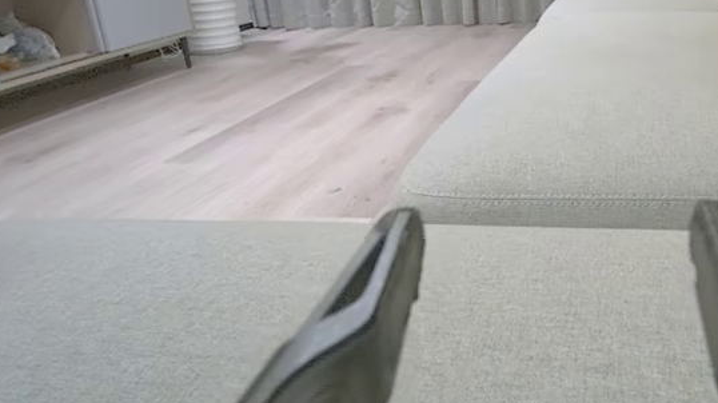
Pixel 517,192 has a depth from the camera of 63.3 centimetres.
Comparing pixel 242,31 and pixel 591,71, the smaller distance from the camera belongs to pixel 591,71.
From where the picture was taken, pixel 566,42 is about 114.7 centimetres away.
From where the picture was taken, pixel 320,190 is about 164.3 centimetres away.
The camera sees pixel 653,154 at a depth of 61.8 centimetres.
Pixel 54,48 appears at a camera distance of 281.6 centimetres.
